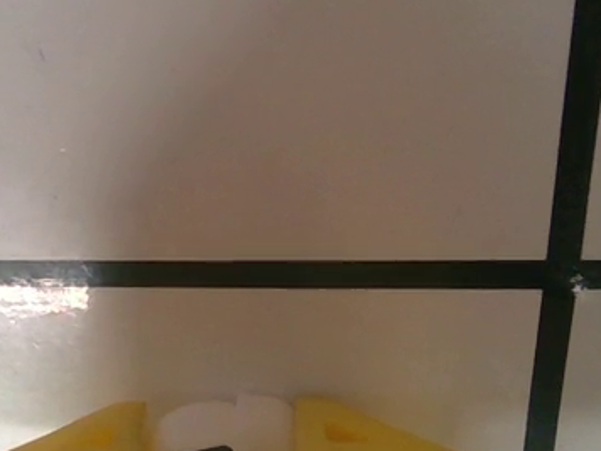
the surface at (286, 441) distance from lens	87 mm
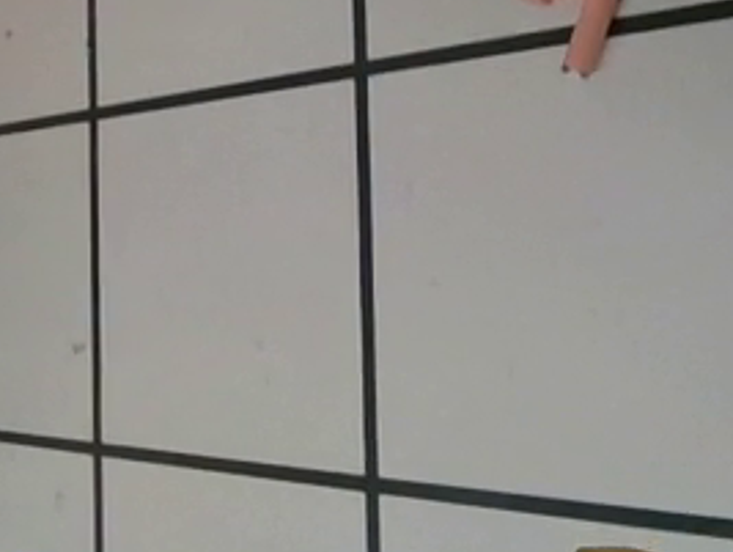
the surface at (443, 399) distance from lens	251 mm
